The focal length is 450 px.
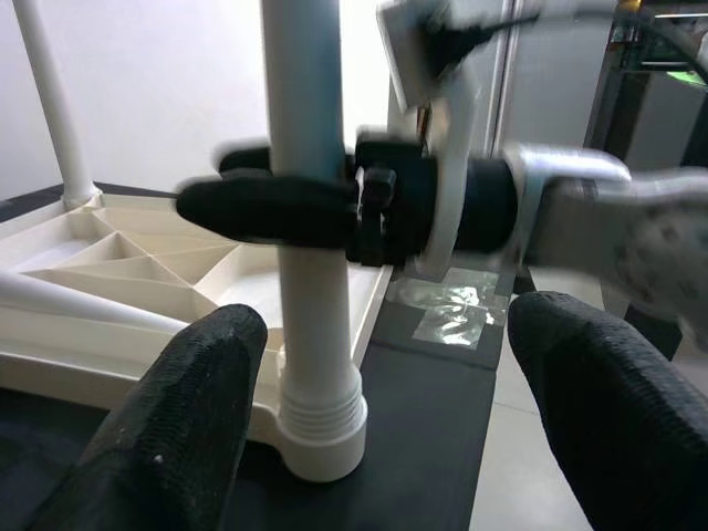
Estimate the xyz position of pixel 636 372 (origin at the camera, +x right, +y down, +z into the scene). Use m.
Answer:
(0.041, 0.015, 0.066)

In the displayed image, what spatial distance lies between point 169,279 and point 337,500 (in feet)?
0.826

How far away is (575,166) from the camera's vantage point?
0.664 ft

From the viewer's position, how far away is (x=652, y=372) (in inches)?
2.56

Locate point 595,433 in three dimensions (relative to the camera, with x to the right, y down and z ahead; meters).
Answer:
(0.037, 0.026, 0.070)

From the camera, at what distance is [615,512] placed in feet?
0.219

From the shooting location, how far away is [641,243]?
0.190 meters

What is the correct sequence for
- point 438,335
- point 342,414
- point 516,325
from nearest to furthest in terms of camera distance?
point 516,325 → point 342,414 → point 438,335

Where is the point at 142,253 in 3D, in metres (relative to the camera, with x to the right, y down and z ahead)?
(-0.227, -0.013, 0.480)

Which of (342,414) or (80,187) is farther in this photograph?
(80,187)

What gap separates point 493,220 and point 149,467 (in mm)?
177

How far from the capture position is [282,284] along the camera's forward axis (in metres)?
0.237

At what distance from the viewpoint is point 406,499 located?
0.274 meters

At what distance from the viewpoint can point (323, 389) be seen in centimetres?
26.0

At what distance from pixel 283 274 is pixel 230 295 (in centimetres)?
22.9

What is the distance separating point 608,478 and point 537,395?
22 millimetres

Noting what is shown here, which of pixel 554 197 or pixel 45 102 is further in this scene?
pixel 45 102

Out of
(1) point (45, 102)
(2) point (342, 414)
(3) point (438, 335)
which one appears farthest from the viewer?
(1) point (45, 102)

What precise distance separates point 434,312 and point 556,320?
14.87 inches

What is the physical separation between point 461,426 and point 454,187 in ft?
0.674

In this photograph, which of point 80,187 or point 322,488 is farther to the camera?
point 80,187

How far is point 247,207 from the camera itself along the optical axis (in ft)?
0.630

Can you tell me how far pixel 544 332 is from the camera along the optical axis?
0.291 ft
